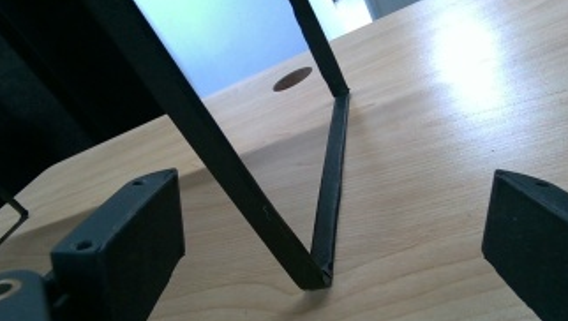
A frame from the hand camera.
[request] How far does the camera sit from the point at (524, 141)? Give it in inches.
[reply] 7.1 in
[request] What's the range from the camera to the point at (464, 283)? Give it in inches.
[reply] 5.4 in
[request] Tell me if the point at (485, 104) is nearer to the camera than 11 in. (Y/N)
[reply] Y
[request] Can you tell if the point at (364, 191) is closer to the camera than the point at (36, 182)? (Y/N)
[reply] Y
[request] Between the point at (364, 191) and the point at (36, 182), what's the distance? Give it in inches.
[reply] 26.3 in
